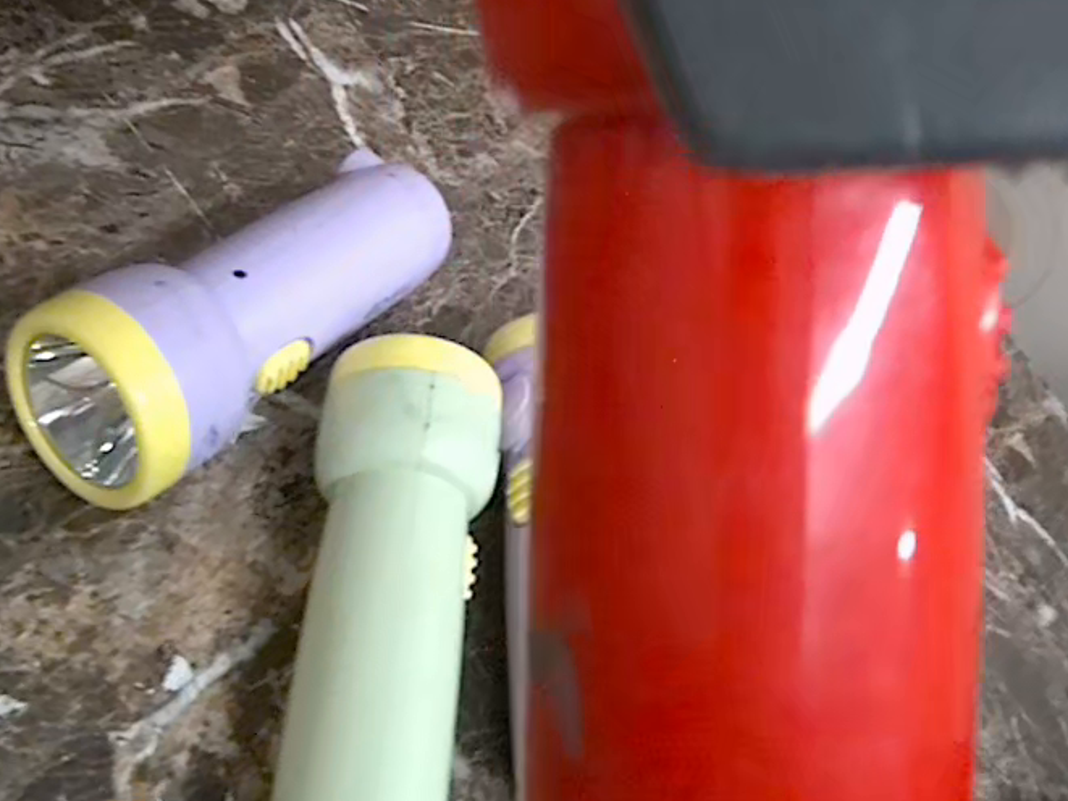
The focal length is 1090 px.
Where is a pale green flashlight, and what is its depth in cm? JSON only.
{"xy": [411, 414], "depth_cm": 26.0}
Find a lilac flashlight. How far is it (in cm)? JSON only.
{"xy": [142, 367], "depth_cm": 22.4}
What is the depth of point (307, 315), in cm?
26.9
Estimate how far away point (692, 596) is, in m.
0.068
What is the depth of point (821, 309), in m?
0.065
